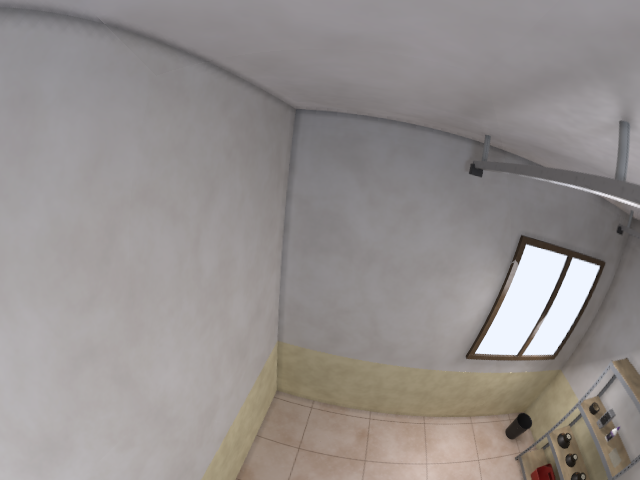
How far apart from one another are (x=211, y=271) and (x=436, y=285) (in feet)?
4.543

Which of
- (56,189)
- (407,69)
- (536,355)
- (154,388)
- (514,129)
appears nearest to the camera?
(56,189)

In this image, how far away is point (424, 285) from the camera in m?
1.525

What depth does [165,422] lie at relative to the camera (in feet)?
1.842

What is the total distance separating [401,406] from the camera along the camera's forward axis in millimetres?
1977

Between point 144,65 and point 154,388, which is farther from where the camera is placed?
point 154,388

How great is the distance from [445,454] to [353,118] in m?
3.019

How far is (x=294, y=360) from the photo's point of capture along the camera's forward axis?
200.5cm

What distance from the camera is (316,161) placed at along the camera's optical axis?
55.83 inches

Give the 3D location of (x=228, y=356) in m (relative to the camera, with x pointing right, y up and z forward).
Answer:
(-0.455, -0.579, 1.055)

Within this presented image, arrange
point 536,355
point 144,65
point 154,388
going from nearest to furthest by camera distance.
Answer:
point 144,65, point 154,388, point 536,355

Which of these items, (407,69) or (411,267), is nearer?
(407,69)

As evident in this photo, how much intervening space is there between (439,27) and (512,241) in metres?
1.555

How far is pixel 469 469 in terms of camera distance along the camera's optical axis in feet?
4.158

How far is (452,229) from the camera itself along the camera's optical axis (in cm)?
136.9

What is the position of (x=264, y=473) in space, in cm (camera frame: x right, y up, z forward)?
(-46.5, -195.6, 132.8)

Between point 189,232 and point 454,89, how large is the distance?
89.4 cm

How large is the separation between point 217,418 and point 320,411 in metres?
1.465

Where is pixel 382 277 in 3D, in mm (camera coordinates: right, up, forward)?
(416, -250, 1570)

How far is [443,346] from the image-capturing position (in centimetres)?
165.1

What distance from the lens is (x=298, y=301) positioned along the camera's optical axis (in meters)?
1.772

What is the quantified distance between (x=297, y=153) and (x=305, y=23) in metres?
1.106
